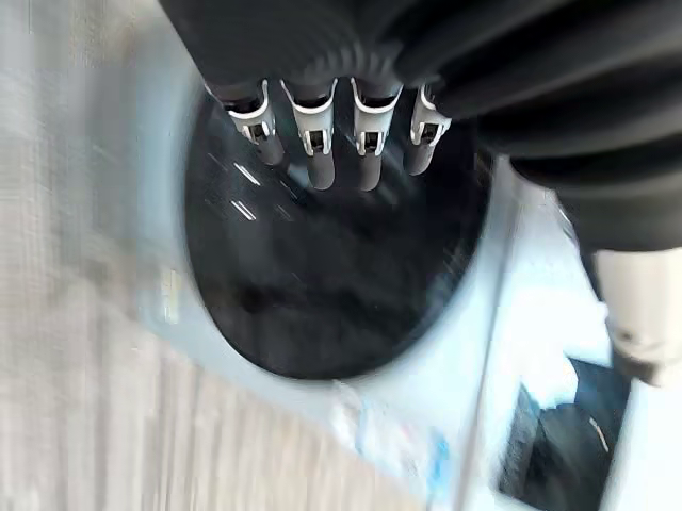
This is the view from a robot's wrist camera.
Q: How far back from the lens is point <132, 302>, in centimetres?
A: 56.0
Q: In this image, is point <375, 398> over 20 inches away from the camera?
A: No
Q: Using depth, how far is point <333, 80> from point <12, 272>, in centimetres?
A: 57.8
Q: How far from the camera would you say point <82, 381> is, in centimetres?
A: 54.8
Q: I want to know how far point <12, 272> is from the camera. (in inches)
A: 17.9
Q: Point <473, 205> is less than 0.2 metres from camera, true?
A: No
